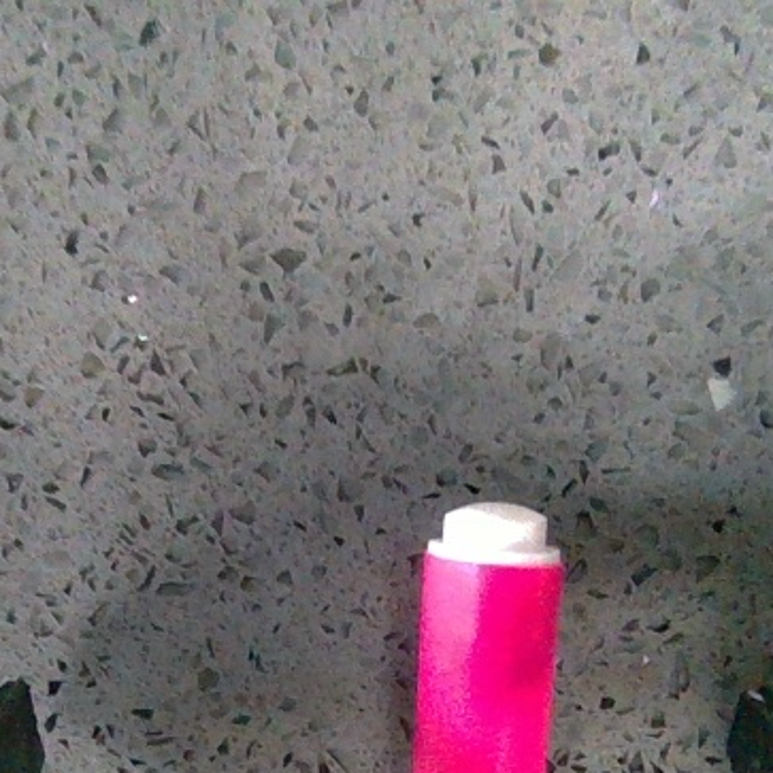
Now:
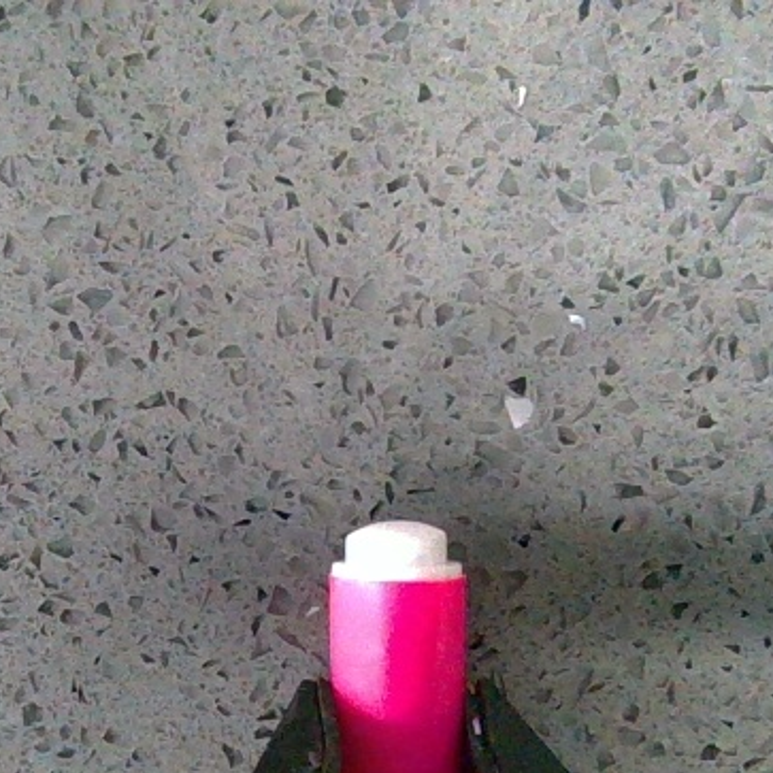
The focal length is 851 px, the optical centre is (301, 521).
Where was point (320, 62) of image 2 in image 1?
[535, 18]
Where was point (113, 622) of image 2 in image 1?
[294, 591]
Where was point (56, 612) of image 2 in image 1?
[236, 578]
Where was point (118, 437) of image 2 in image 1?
[307, 403]
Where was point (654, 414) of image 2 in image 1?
out of view
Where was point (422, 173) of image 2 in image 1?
[636, 140]
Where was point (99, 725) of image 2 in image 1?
[275, 693]
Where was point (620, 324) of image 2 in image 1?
out of view
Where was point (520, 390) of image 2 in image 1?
[724, 371]
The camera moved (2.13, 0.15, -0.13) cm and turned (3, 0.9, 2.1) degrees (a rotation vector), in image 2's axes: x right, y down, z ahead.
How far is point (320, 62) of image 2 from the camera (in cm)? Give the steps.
In image 1: (535, 18)
Lens distortion: small
With the camera's turn undone = (535, 18) rotated by (-3, -0.9, -2.1) degrees = (497, 71)
Parallax in x = 497 - 320 = 177 px
Pixels from centre = 497 - 301 = 196 px
Depth = (focal length * move right - pixels from centre * move ahead) / parallax = (851 * 2.13 - 196 * (-0.13)) / 177 = (1812.63 - (-25.48)) / 177 = 1838.11 / 177 = 10.4 cm
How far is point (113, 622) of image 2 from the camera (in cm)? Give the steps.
In image 1: (294, 591)
Lens distortion: small
With the camera's turn undone = (294, 591) rotated by (-3, -0.9, -2.1) degrees = (284, 637)
Parallax in x = 284 - 113 = 171 px
Pixels from centre = 284 - 301 = -17 px
Depth = (focal length * move right - pixels from centre * move ahead) / parallax = (851 * 2.13 - (-17) * (-0.13)) / 171 = (1812.63 - 2.21) / 171 = 1810.42 / 171 = 10.6 cm
